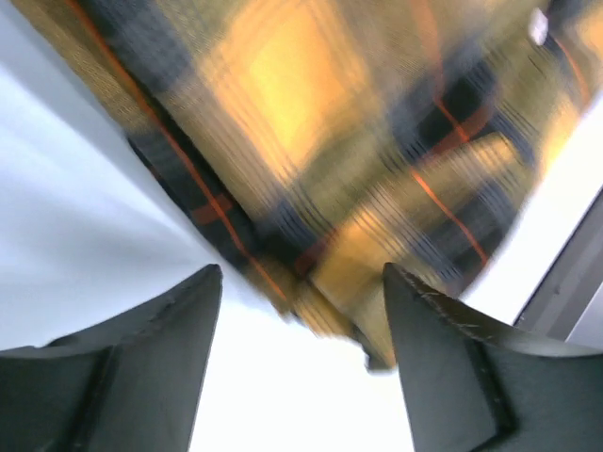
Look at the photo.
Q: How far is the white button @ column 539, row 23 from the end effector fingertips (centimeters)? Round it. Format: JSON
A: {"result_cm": 17}
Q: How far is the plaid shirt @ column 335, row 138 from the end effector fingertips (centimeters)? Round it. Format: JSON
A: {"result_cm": 6}
